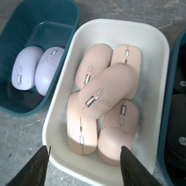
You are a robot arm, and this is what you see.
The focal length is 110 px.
Q: whats the distance gripper tips -> the white box located at x=120, y=23
Roughly is fine. Tell me briefly.
A: The white box located at x=120, y=23 is 198 mm away.
Q: Describe the move, relative to the hand, that would put the fingertips at the pink mouse located at x=107, y=90. Roughly is fine. Tell me briefly.
A: About 34 mm right, 9 mm up and 90 mm forward.
